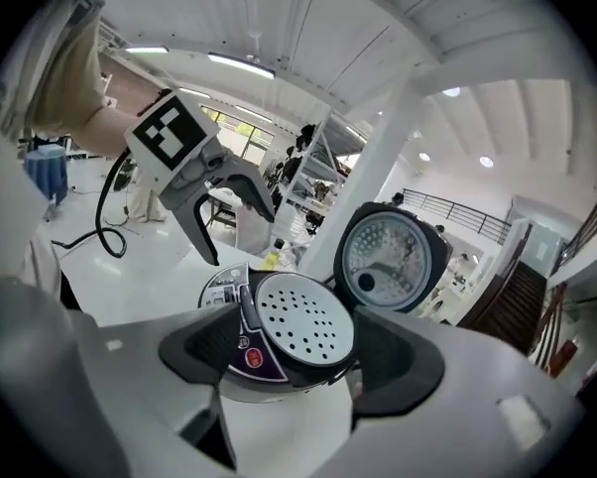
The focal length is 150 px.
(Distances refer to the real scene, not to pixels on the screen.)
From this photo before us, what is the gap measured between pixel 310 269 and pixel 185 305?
1.184 meters

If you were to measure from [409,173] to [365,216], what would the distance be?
7.333m

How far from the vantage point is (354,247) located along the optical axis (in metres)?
0.399

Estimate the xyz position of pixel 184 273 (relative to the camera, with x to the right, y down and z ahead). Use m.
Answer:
(-0.371, 0.115, 0.414)

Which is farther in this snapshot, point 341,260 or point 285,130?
point 285,130

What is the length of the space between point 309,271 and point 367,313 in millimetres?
1394

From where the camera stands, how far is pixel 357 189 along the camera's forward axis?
115.6 centimetres

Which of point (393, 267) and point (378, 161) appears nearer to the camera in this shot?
point (393, 267)

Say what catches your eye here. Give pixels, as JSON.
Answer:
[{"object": "cooker", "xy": [295, 325]}]

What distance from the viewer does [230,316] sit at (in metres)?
0.072

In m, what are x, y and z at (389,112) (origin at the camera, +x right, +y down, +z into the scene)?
(0.814, -1.123, 0.947)

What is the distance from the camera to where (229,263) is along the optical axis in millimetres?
575

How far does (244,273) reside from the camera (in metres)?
0.265

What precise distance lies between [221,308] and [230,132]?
19.211 ft

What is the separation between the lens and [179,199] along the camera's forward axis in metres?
0.136

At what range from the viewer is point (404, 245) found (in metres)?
0.287

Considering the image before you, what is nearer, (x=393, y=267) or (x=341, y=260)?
(x=393, y=267)

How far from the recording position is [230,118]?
151.47 inches
